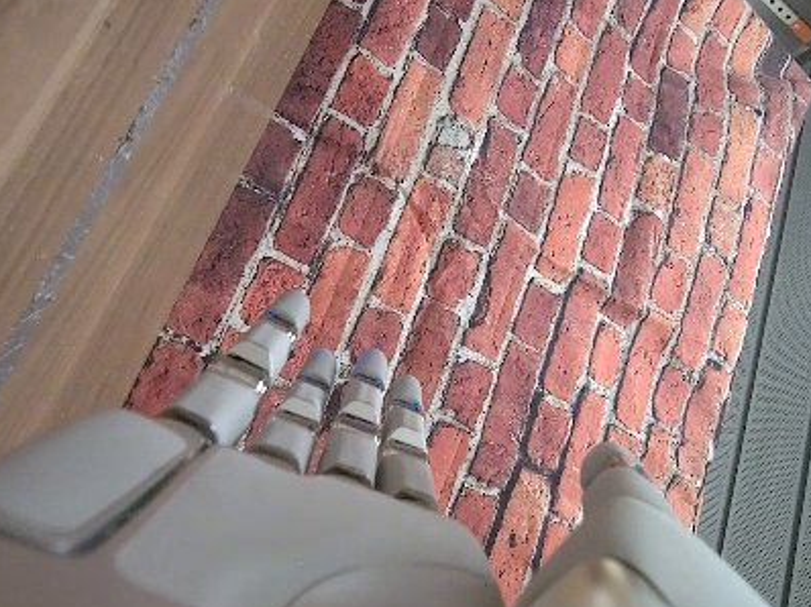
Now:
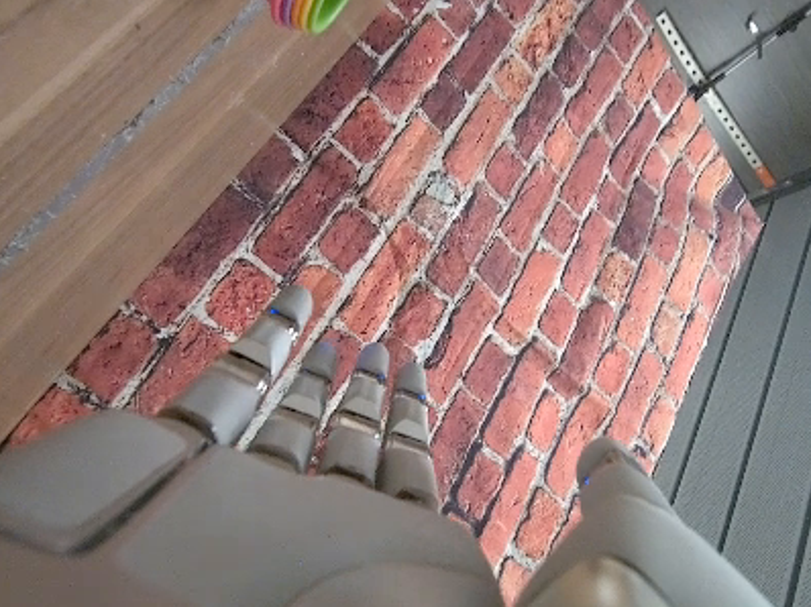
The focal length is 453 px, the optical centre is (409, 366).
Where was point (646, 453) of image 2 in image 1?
[721, 364]
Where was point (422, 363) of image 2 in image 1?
[467, 323]
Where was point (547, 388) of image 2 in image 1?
[602, 319]
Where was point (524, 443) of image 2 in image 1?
[588, 382]
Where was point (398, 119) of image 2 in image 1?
[394, 69]
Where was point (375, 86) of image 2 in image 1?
[364, 40]
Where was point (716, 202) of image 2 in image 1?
[757, 72]
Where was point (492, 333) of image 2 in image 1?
[534, 275]
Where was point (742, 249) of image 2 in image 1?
[796, 118]
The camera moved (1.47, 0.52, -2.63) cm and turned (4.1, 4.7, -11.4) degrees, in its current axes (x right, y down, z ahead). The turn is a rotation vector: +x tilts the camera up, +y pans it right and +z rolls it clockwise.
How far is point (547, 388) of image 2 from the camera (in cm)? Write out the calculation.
Match in image 1: (602, 319)
Lens distortion: small
Corrected for the turn = (602, 319) rotated by (-4.1, -4.7, 11.4) degrees = (561, 386)
Shift in x = 561 - 547 = 14 px
Pixels from centre = 561 - 409 = 152 px
Depth = (focal length * move right - pixels from centre * move ahead) / shift = (453 * 1.47 - 152 * (-2.63)) / 14 = (665.91 - (-399.76)) / 14 = 1065.67 / 14 = 76.1 cm
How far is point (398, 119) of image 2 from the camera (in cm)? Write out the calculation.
Match in image 1: (394, 69)
Lens distortion: small, but non-square pixels can throw off triangulation
Estimated depth ≈ 68.5 cm
